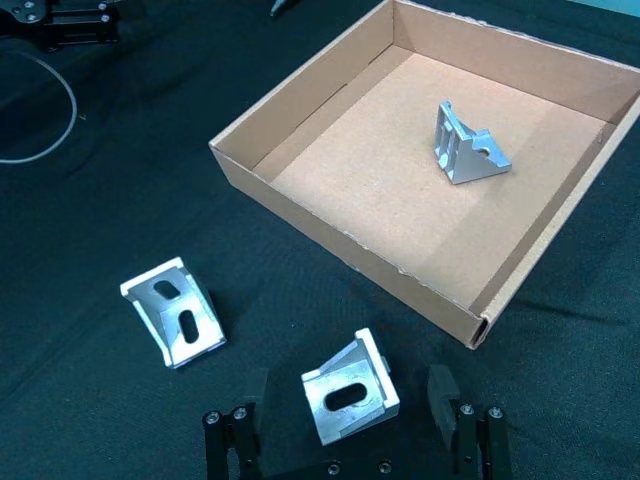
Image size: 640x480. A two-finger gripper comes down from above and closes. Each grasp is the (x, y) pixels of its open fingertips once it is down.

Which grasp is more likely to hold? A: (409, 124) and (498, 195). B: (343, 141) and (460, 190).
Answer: A

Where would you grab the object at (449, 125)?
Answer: [[401, 132], [528, 178]]

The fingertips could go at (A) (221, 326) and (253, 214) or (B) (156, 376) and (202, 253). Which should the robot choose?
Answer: B

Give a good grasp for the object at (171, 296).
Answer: [[135, 339], [228, 294]]

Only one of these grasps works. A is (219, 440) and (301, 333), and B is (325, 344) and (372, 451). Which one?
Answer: B

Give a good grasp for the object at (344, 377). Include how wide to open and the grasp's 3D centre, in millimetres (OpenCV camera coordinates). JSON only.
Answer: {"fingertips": [[341, 327], [391, 457]], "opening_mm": 65, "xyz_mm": [22, 71, 192]}

